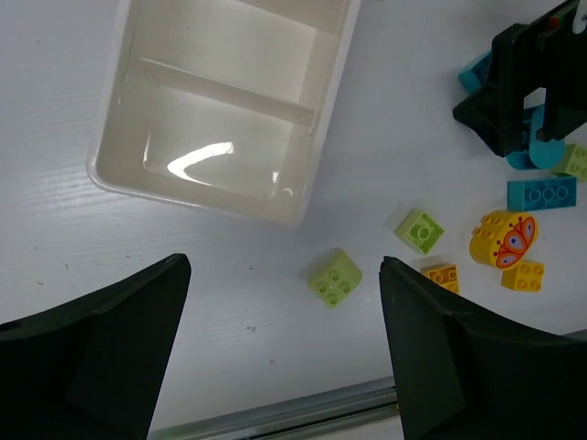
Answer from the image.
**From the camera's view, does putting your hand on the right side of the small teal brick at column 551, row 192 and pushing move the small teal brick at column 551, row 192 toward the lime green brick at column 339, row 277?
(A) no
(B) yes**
B

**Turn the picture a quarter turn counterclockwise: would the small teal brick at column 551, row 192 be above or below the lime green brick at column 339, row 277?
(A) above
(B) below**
A

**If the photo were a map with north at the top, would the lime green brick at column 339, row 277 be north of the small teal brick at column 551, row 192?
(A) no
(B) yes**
A

